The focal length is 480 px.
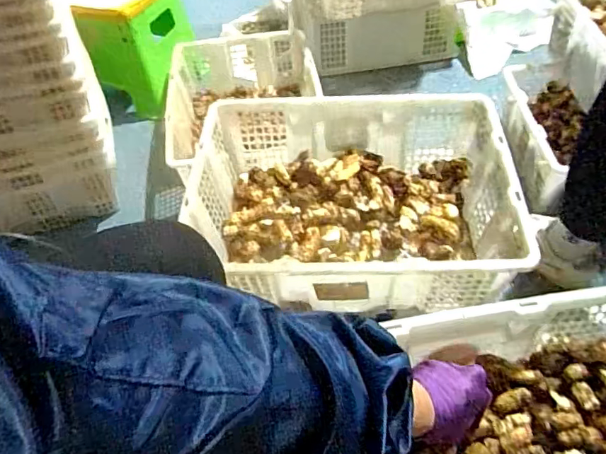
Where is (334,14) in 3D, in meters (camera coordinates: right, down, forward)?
(0.087, -0.590, 1.330)

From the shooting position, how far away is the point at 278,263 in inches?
24.13

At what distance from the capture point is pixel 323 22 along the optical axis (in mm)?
1345

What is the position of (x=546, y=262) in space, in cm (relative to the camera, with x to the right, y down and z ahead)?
(45.8, 6.6, 90.4)

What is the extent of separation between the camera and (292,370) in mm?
320

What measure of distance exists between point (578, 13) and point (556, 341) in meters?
0.721

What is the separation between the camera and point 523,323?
22.51 inches

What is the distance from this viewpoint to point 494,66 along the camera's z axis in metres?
1.440

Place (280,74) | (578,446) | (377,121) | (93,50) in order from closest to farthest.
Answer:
(578,446) → (377,121) → (93,50) → (280,74)

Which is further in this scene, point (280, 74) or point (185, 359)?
point (280, 74)

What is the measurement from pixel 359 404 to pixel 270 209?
526 millimetres

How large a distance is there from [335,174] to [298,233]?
0.120 m

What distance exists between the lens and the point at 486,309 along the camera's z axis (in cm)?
55.7

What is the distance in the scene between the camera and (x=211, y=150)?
0.803 m

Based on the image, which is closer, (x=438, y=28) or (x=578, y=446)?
(x=578, y=446)

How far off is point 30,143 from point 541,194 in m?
1.014

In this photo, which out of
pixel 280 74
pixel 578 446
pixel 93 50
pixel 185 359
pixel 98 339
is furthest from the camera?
pixel 280 74

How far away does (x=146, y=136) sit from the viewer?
1300 millimetres

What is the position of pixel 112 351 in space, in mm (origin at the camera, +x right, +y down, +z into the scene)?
(-86, 56, 216)

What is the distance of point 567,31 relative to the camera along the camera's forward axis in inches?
39.45

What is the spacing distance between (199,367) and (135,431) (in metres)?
0.048

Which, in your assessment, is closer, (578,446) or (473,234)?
(578,446)

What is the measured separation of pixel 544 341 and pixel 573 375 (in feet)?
0.159
